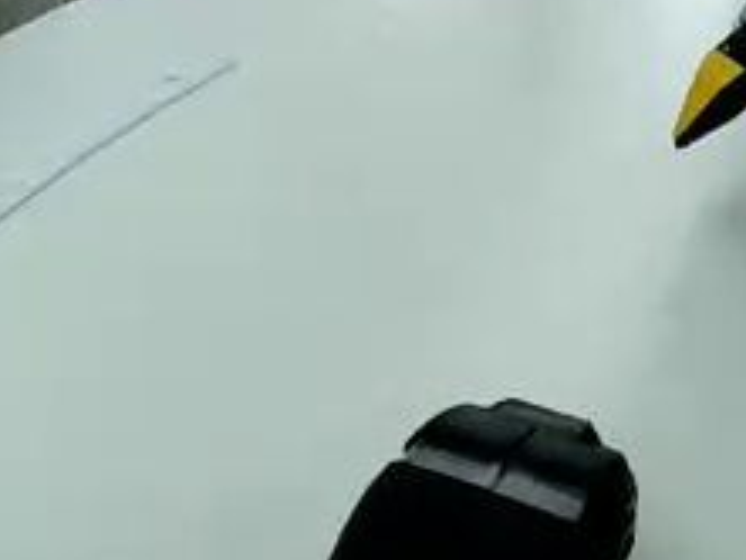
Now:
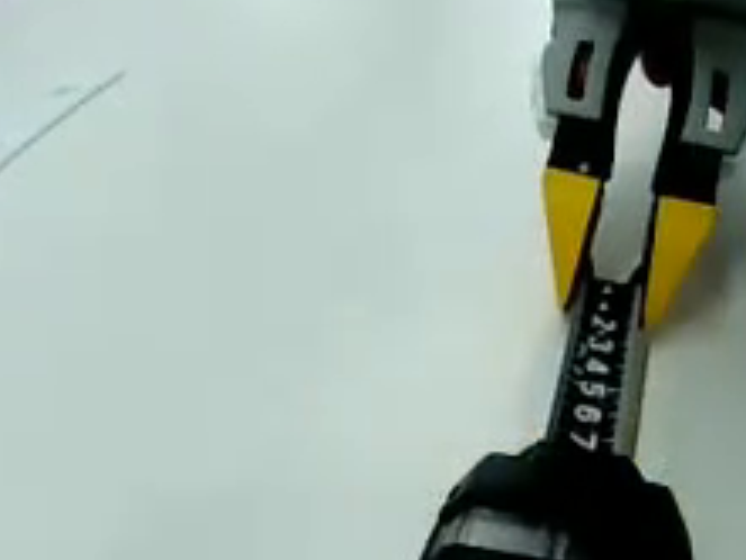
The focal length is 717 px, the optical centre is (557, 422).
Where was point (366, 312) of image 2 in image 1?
[433, 293]
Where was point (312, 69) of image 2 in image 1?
[418, 74]
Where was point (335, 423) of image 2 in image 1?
[389, 387]
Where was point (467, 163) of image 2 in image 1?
[550, 170]
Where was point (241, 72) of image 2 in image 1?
[351, 72]
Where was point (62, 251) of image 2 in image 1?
[164, 216]
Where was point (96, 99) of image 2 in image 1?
[212, 85]
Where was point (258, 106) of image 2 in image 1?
[363, 104]
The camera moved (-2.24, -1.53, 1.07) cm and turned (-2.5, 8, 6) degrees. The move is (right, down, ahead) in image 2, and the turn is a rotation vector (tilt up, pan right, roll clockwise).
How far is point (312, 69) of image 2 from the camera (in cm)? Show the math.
Match in image 1: (418, 74)
Lens distortion: too large to triangulate
Depth ~ 40.8 cm
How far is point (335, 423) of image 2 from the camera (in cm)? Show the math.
Match in image 1: (389, 387)
Lens distortion: small
Without the rotation = (389, 387) rotated by (2.5, -8, -6) degrees = (274, 377)
Disparity in x = 274 - 335 = -61 px
Pixels from centre = 274 - 557 = -283 px
Depth = (focal length * move right - pixels from centre * move ahead) / disparity = (717 * (-2.24) - (-283) * 1.07) / (-61) = (-1606.08 - (-302.81)) / (-61) = -1303.27 / (-61) = 21.4 cm
